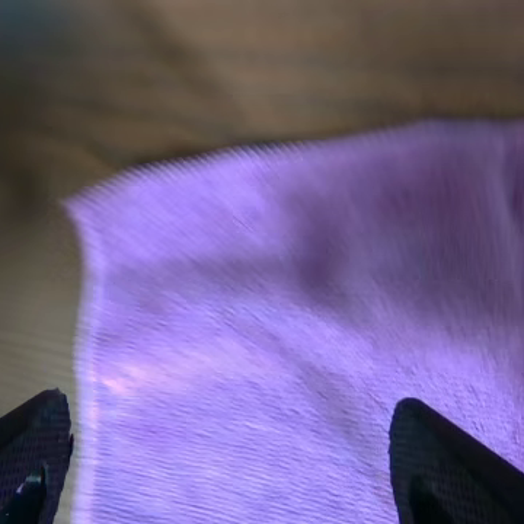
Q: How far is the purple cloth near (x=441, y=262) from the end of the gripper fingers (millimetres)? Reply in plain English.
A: The Euclidean distance from the gripper fingertips to the purple cloth is 94 mm.
